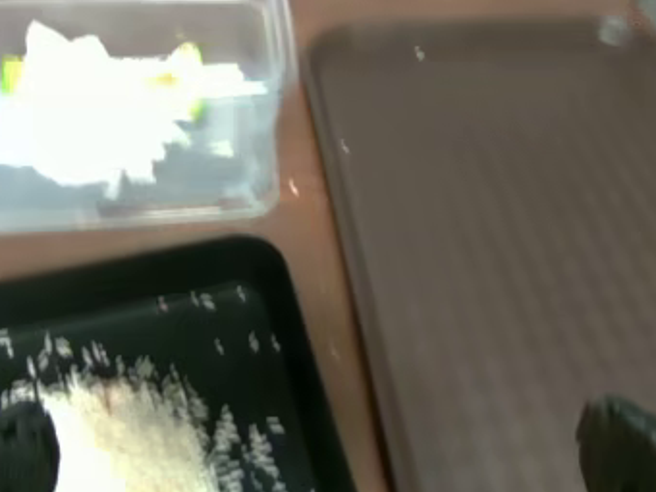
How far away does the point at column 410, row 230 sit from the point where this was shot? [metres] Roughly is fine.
0.39 m
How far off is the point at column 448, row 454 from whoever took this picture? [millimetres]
318 mm
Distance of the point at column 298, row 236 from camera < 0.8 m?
yes
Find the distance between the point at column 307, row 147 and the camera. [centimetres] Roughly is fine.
42 cm
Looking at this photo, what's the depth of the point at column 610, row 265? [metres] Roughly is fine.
0.39 m
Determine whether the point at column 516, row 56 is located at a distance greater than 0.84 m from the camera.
no
